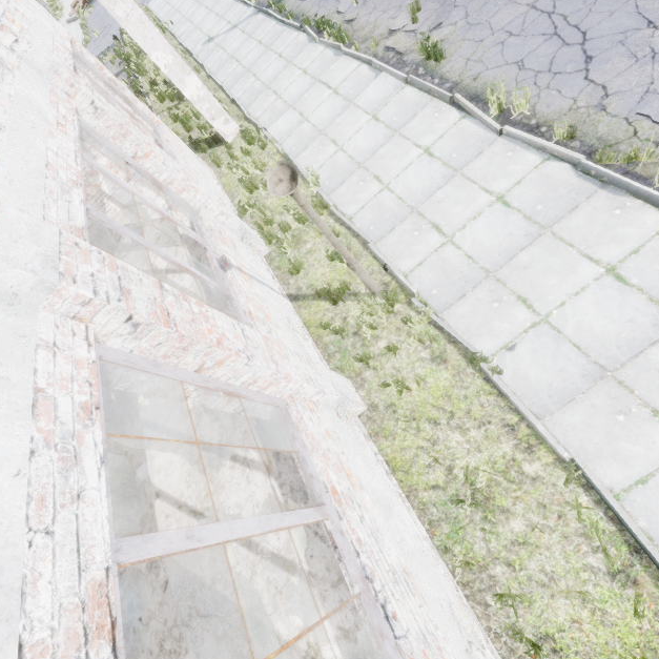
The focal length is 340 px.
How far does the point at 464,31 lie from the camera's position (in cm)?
737

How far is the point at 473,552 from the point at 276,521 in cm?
301

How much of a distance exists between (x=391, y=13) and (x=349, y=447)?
1101cm

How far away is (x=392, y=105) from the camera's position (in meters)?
7.65

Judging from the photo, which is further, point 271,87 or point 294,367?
point 271,87

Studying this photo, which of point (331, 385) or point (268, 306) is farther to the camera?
point (268, 306)

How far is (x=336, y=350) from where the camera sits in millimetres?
6081

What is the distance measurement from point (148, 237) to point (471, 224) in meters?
7.58

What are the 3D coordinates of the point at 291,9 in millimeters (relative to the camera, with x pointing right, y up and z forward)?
(-1278, 10789, 11381)

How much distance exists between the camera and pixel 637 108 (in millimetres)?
5011

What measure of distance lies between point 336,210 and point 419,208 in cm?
177

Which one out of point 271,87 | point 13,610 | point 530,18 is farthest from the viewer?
point 271,87

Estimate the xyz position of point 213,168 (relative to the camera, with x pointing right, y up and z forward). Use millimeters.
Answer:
(-3658, 5085, 10655)

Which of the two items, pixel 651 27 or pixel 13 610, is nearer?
pixel 13 610

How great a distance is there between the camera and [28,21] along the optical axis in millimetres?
5489

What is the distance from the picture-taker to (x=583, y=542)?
3677 millimetres

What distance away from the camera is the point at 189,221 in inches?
259

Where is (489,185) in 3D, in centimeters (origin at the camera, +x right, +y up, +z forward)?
(273, 246, 576)

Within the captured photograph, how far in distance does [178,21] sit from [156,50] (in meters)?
14.3

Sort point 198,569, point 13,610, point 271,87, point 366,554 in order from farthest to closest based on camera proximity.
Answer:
point 271,87
point 198,569
point 366,554
point 13,610

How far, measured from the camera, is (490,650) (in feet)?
11.8

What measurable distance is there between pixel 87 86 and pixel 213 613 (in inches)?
292

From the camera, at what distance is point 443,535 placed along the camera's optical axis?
4157mm
